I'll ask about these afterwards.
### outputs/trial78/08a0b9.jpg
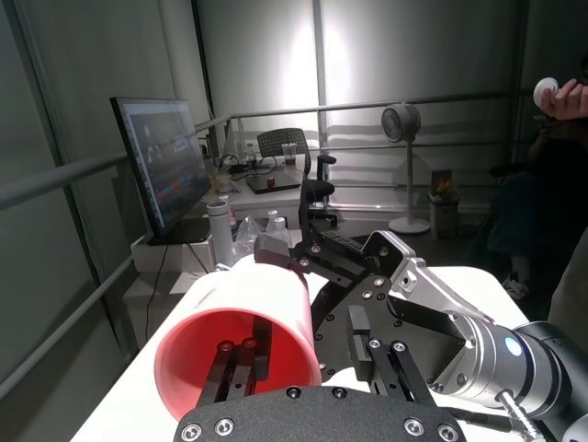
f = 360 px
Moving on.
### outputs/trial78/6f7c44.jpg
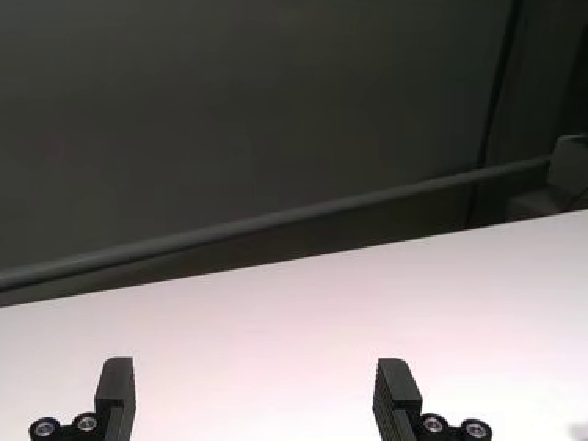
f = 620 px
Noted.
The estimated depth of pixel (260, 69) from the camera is 1.01m.
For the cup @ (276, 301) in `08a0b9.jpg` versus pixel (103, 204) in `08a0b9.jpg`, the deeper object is pixel (103, 204) in `08a0b9.jpg`.
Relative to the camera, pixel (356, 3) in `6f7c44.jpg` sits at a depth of 1.10m.
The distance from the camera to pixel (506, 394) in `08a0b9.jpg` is 0.24m.
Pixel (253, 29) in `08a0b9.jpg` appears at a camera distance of 3.10m.
